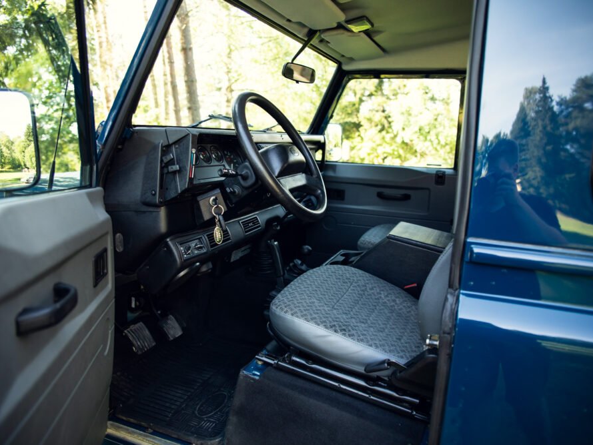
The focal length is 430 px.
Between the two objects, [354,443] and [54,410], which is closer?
[54,410]

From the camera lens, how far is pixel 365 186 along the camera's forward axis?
3.36m

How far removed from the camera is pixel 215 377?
2168 millimetres

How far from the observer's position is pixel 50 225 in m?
0.95

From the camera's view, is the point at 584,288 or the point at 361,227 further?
the point at 361,227

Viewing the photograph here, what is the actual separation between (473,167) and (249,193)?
1.16 metres

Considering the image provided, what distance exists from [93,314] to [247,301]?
1.50 metres

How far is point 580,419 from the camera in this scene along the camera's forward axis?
2.83 ft

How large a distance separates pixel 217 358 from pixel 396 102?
468cm

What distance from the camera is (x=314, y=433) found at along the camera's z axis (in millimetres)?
1463

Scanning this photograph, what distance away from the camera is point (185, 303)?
8.07 feet

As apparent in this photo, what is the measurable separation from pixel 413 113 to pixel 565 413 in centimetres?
562

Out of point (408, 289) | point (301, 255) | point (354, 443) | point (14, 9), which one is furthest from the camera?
point (301, 255)

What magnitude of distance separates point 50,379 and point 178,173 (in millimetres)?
1020

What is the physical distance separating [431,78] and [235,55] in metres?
5.60

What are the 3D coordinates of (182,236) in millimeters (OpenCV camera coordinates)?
(-508, 62, 1925)

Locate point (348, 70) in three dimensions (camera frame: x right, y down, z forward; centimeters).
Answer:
(41, -119, 340)

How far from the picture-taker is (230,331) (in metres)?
2.60

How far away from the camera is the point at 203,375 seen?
2185 millimetres

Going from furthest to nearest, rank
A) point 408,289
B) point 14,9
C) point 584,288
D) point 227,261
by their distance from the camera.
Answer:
point 227,261 > point 408,289 > point 14,9 > point 584,288

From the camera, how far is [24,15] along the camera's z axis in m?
1.12

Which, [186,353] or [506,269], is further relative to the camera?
[186,353]

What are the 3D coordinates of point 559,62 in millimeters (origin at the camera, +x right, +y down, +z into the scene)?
(505, -308, 843)
